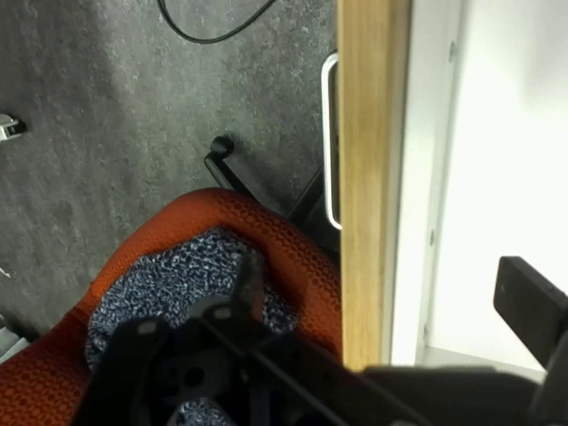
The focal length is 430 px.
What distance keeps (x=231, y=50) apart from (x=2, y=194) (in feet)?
4.15

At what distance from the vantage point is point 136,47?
121.0 centimetres

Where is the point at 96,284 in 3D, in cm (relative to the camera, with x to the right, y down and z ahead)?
(-38.0, 14.6, 88.6)

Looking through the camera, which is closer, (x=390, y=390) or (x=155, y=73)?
(x=390, y=390)

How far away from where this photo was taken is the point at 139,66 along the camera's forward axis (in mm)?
1237

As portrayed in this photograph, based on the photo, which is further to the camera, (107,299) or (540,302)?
(107,299)

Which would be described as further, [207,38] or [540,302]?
[207,38]

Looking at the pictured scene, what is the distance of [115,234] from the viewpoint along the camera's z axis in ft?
5.37

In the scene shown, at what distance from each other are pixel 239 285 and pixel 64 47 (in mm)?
1433

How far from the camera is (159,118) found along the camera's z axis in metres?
1.30

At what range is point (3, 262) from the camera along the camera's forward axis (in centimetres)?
204.9

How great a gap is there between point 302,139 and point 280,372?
1081 mm

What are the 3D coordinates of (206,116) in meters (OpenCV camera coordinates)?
(-0.217, -0.273, 1.228)

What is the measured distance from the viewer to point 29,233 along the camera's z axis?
1842 mm

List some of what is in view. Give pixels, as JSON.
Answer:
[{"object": "silver handle", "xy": [326, 141]}]

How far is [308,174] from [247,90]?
0.28 meters

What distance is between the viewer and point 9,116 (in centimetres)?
153.8

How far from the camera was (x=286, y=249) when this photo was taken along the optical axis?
2.288ft
